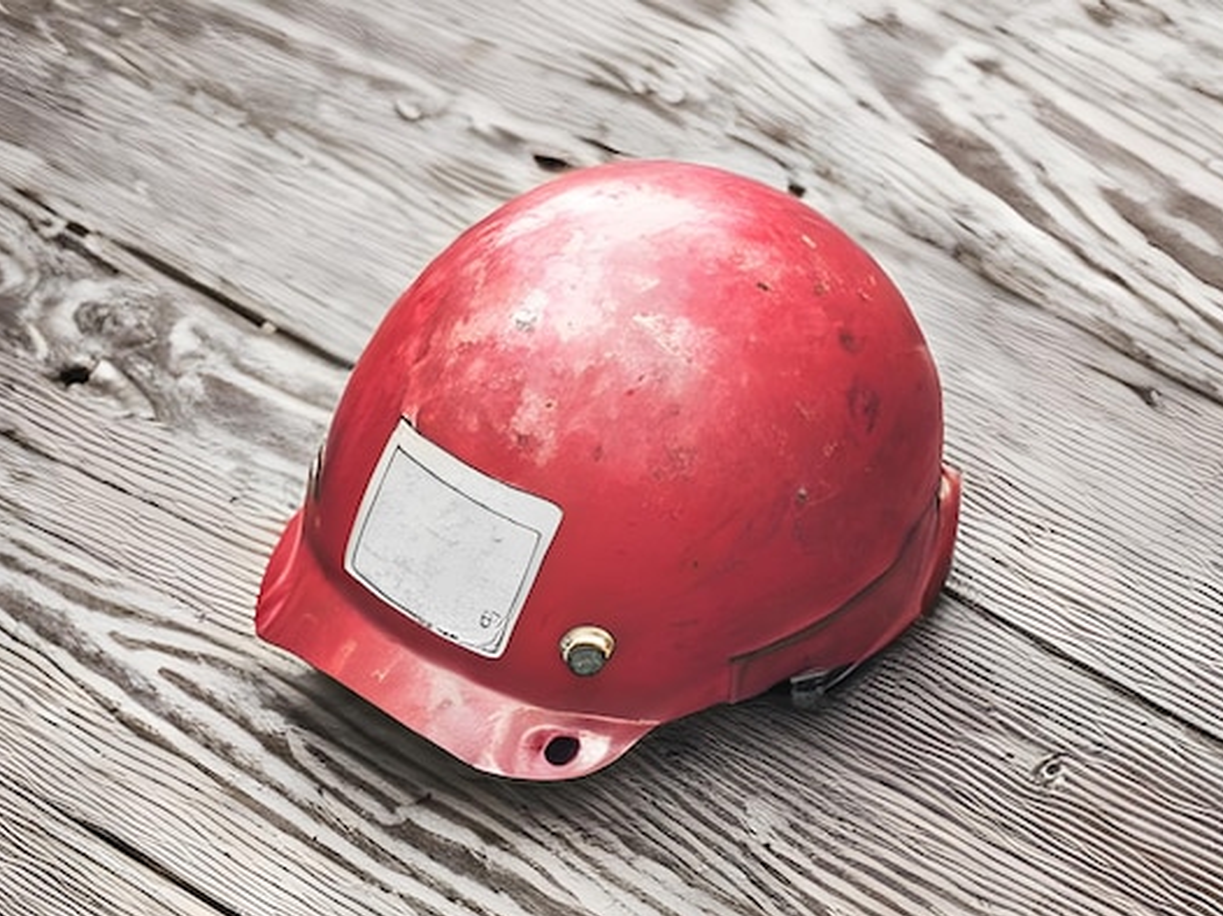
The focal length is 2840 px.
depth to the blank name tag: 99.8 cm
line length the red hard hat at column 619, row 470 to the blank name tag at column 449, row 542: 6.6 cm
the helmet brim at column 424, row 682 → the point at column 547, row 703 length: 4.6 cm
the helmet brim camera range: 103.5 cm
